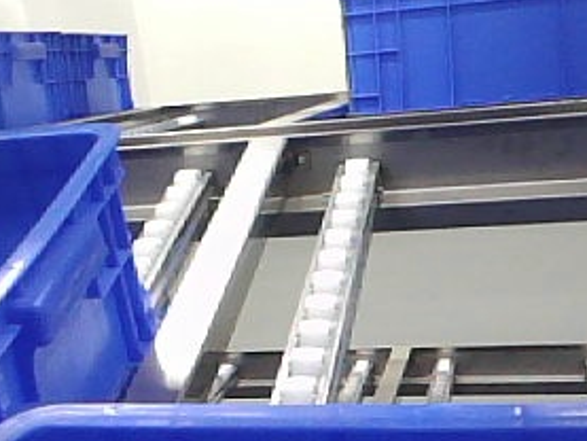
estimated depth of the point at (323,145) = 100.1 cm
point-to-point distance the point at (323,145)–the point at (140,372) = 39.0 cm
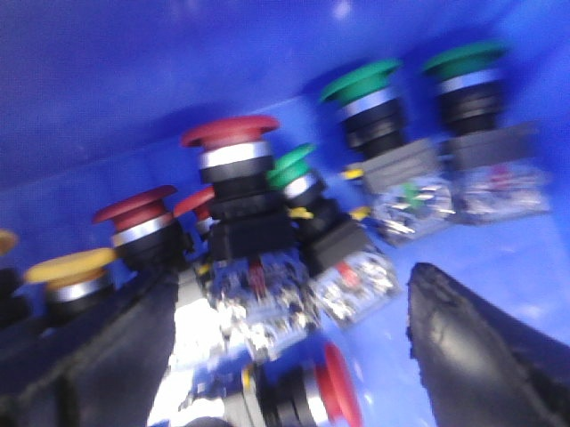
estimated depth of the point at (200,129) = 15.2 cm
point-to-point distance the point at (230,345)–the point at (57,78) = 12.3 cm
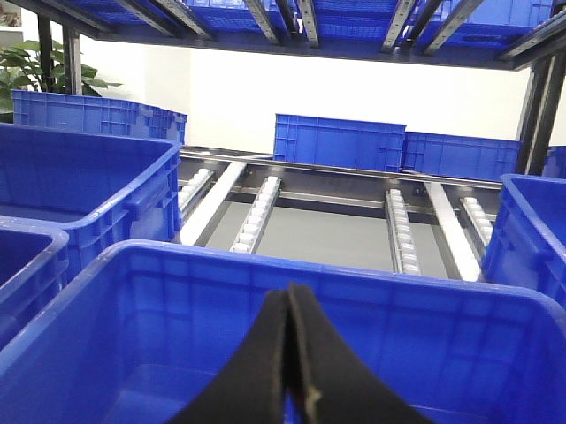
estimated depth of the point at (268,309) = 10.0 cm
point-to-point distance the blue crate at (399,282)–the point at (324,155) = 95.0 cm
